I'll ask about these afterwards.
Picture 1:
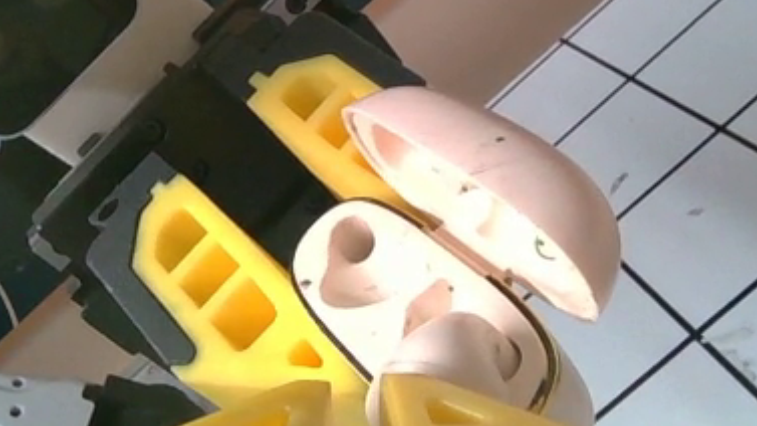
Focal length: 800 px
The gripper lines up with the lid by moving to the right.
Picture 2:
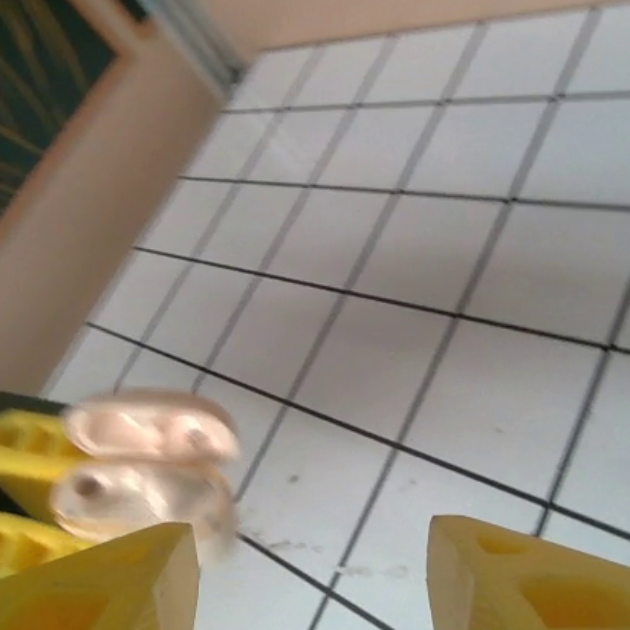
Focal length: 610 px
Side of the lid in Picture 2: left.
